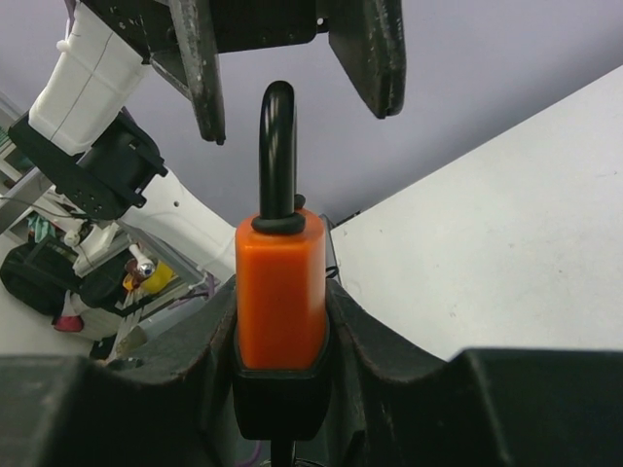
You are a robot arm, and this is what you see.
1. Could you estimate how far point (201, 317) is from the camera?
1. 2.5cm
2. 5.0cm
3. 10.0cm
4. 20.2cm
3. 10.0cm
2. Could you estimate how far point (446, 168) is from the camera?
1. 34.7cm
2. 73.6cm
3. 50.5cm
2. 73.6cm
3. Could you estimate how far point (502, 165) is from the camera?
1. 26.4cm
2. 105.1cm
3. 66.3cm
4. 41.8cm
3. 66.3cm
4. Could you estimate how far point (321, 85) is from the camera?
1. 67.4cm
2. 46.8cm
1. 67.4cm
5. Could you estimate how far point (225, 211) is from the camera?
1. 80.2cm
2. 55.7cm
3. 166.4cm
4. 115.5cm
1. 80.2cm
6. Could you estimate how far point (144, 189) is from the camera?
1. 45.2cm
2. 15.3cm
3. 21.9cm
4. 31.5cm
1. 45.2cm
